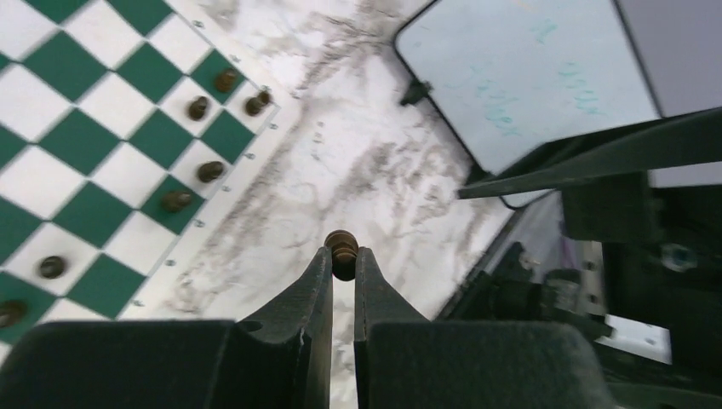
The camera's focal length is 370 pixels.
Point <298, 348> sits 2 inches from the camera.
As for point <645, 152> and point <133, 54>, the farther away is point <133, 54>.
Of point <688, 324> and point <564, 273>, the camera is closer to point <688, 324>.
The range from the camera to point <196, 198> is 12 inches.
